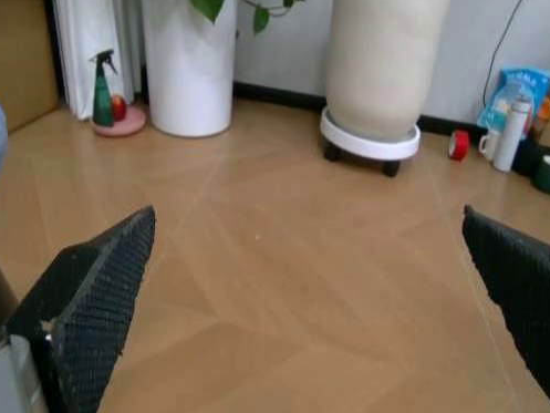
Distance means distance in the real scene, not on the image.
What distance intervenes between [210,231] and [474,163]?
119.3 cm

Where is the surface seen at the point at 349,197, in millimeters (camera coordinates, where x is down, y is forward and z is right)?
(-22, 1230, 253)

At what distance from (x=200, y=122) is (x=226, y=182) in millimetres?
333

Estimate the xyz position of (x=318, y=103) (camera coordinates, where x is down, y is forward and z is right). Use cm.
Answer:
(-39.5, 185.4, 22.2)

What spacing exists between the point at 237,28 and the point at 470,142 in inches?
47.58

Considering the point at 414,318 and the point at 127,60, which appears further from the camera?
the point at 127,60

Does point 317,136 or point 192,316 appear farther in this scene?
point 317,136

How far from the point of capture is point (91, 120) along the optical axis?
1441 millimetres

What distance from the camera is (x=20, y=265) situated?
84.2 centimetres

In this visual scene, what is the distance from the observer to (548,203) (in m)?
1.339

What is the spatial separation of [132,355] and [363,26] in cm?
102.0

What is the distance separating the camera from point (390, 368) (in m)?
0.732

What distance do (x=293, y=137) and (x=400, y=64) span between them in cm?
50.9

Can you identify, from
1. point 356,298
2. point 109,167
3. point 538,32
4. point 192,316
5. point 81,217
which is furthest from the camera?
point 538,32

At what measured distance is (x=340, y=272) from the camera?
939 mm

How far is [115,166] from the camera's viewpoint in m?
1.241

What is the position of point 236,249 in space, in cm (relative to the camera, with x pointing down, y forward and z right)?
(8.7, 96.6, -10.4)

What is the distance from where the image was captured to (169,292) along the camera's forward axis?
2.707 ft

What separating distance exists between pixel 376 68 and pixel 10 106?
4.429 feet

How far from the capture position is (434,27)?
1198mm

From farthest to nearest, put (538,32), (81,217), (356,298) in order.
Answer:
(538,32) → (81,217) → (356,298)

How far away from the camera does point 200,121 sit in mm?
1460

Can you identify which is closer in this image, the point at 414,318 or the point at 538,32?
the point at 414,318
